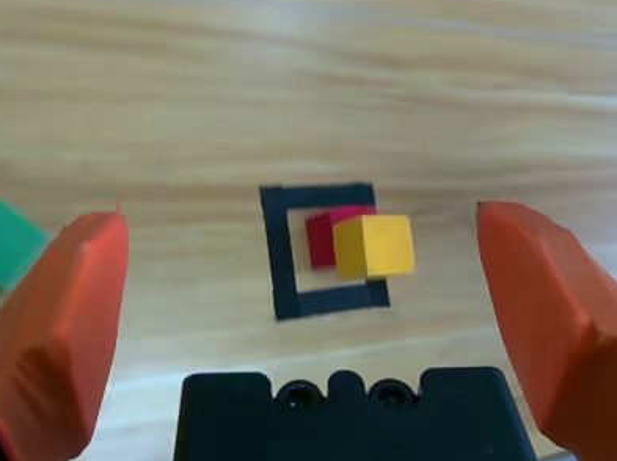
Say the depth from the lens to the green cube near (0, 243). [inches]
14.2 in
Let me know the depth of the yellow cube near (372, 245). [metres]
0.412 m
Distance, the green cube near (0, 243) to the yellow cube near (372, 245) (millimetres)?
232 mm
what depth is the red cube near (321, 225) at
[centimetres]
46.6 cm
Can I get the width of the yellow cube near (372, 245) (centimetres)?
5.3 cm
